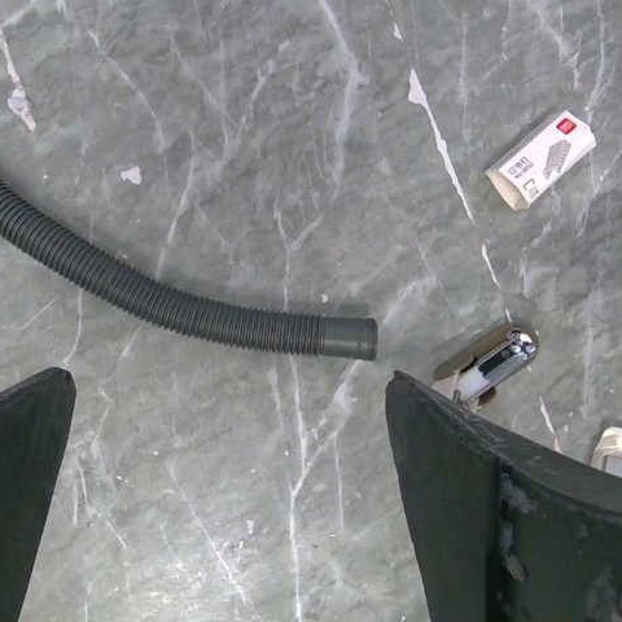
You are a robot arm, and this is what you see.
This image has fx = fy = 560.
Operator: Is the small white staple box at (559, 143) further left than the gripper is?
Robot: Nope.
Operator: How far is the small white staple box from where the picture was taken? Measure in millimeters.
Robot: Depth: 316 mm.
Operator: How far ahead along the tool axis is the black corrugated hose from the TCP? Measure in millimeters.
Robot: Around 113 mm forward.
